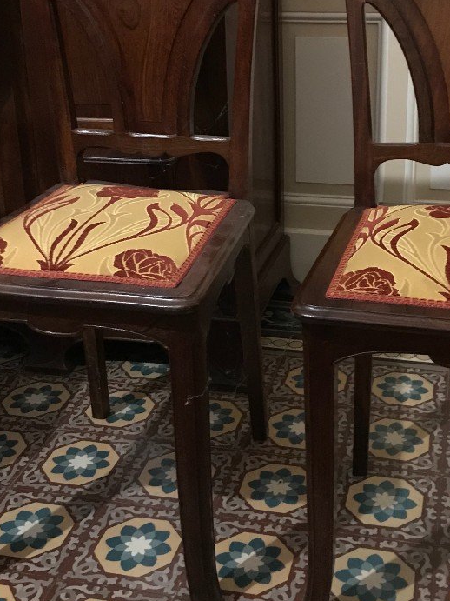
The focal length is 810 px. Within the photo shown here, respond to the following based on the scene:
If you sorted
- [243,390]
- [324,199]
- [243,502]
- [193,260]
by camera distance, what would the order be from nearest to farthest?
[193,260] → [243,502] → [243,390] → [324,199]

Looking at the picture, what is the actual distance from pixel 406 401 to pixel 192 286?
2.72 ft

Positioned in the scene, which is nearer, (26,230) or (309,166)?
(26,230)

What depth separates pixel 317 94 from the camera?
2.07 metres

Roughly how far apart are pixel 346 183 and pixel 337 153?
3.3 inches

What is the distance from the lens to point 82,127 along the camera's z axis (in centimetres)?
156

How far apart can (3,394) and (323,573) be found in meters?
0.97

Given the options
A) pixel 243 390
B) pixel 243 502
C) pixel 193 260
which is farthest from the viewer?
pixel 243 390

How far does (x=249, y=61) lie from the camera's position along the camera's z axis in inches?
51.3

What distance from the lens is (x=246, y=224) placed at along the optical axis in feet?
4.35

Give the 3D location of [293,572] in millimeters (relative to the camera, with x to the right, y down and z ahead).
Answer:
(111, 433, 1344)

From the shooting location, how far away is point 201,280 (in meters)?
1.13

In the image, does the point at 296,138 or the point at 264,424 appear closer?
the point at 264,424

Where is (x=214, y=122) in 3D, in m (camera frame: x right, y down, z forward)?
(-0.02, -0.37, 1.65)

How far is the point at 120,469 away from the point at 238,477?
23cm

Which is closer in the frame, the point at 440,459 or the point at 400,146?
the point at 400,146

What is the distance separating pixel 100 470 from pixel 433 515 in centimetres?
63

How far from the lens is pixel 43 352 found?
195 centimetres

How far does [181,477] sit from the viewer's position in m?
1.17

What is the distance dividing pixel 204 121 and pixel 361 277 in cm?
68

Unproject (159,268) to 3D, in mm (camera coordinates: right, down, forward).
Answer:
(-92, -46, 1165)

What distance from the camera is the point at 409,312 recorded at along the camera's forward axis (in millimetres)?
1026

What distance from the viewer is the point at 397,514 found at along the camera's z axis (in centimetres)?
145
